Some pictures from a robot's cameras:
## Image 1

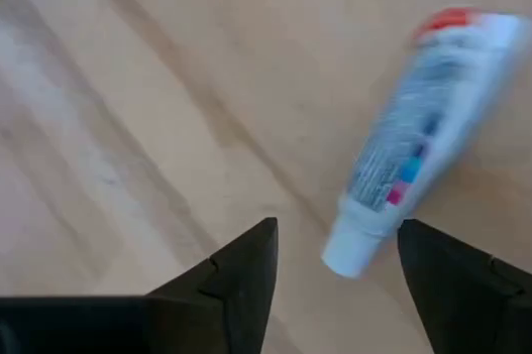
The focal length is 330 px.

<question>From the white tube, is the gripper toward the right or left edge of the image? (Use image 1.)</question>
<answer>left</answer>
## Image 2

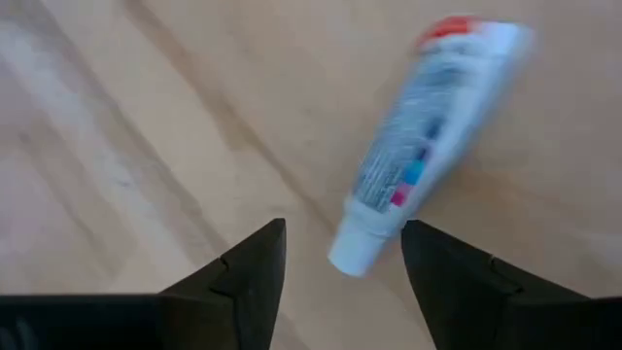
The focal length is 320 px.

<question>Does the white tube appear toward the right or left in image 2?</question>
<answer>right</answer>
